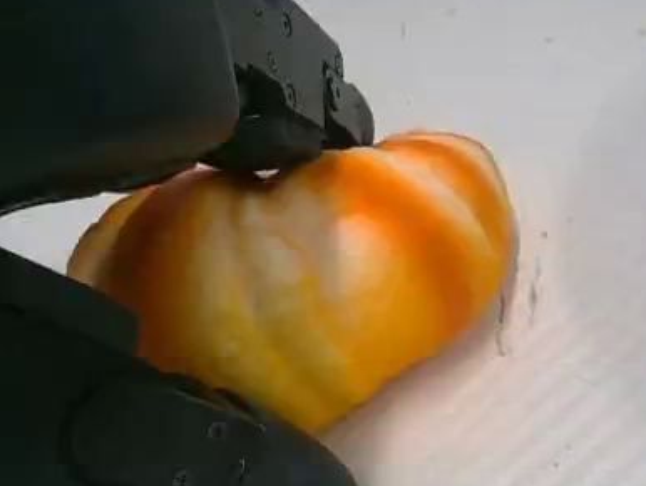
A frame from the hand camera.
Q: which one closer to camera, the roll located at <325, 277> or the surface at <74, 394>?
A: the surface at <74, 394>
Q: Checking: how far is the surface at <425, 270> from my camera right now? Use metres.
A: approximately 0.142 m
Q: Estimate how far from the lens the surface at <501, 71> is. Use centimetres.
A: approximately 24.0 cm
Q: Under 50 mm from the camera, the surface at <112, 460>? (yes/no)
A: no
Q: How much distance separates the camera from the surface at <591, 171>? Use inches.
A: approximately 7.4 in
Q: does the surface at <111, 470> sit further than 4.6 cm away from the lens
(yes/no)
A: yes
